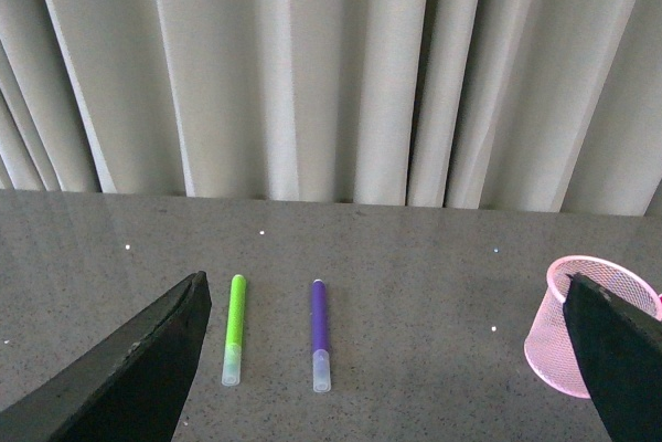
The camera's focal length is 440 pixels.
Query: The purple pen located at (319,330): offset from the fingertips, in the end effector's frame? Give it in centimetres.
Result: 3.2 cm to the left, 26.3 cm down and 23.6 cm forward.
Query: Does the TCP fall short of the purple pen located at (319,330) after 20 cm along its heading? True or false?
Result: True.
